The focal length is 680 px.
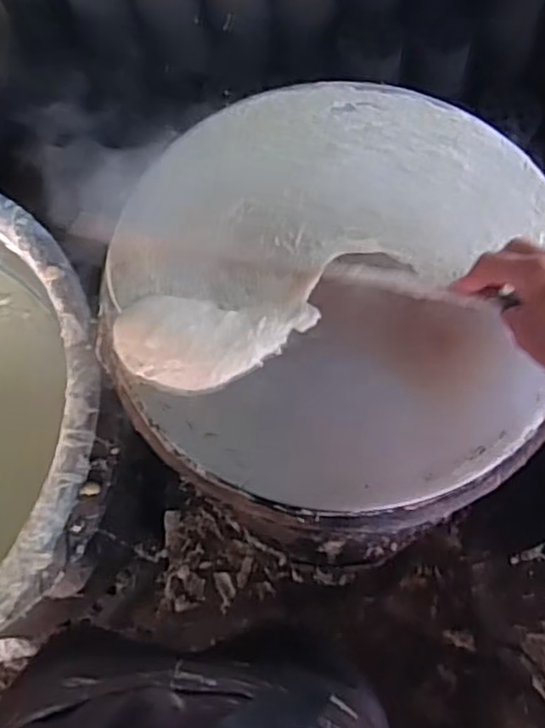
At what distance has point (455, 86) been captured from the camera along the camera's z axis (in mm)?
1038

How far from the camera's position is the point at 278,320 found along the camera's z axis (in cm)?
51.1

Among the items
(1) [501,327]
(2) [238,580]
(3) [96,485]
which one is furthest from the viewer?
(2) [238,580]

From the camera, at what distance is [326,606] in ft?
4.212

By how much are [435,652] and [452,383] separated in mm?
851

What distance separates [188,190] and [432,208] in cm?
20.4

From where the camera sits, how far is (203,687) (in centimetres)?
40.9

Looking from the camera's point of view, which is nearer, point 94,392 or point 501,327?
point 501,327

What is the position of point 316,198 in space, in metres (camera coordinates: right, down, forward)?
(0.036, -0.136, 0.549)

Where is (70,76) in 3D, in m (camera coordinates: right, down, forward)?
(-0.314, -0.449, 1.062)

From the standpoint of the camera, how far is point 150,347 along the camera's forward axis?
509 millimetres

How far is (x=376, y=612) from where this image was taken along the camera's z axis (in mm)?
1248

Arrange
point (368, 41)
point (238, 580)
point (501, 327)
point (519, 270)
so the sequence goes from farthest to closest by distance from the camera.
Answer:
point (238, 580) > point (368, 41) > point (501, 327) > point (519, 270)

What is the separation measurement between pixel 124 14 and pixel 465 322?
78.0cm

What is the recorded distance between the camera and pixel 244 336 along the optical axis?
1.650ft

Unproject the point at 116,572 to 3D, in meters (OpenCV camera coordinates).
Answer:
(-0.246, 0.329, 1.122)

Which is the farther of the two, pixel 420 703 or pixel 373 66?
pixel 420 703

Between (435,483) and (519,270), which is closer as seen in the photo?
(519,270)

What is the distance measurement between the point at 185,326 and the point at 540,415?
271 millimetres

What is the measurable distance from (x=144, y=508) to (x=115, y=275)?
2.234ft

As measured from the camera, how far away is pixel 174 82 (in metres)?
1.016

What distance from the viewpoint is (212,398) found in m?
0.508
